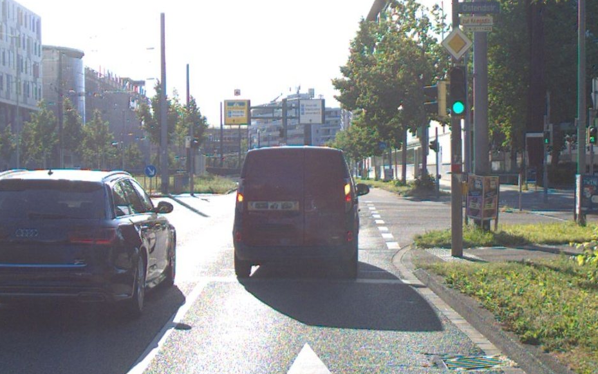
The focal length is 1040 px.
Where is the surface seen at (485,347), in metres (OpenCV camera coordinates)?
(1.61, 1.32, 8.94)

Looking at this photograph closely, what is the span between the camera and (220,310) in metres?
11.2

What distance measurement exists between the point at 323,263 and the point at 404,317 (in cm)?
329

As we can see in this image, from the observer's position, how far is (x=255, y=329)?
9826mm

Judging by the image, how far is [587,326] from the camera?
8.67m

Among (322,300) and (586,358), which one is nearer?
(586,358)

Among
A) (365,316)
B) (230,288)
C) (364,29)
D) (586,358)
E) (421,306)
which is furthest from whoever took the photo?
(364,29)

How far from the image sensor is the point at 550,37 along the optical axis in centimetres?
6645

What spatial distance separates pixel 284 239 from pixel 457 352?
5358 millimetres

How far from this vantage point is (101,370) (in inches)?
309

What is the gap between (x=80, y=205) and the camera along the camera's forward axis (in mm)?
9313

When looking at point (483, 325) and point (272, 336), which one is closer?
point (272, 336)

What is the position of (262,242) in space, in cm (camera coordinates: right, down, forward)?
(-48, 70, 1386)

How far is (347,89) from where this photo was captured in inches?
2646

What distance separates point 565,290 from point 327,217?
3533mm

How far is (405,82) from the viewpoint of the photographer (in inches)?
2250

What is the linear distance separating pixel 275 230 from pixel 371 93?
4523 cm

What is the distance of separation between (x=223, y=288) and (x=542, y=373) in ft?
20.4

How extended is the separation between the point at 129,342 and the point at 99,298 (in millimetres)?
465

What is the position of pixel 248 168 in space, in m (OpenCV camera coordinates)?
(-0.68, -0.23, 13.88)

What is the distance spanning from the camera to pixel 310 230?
545 inches

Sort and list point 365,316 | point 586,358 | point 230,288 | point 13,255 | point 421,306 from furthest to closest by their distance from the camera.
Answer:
point 230,288 > point 421,306 > point 365,316 > point 13,255 > point 586,358

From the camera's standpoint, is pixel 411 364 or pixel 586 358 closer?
pixel 586 358
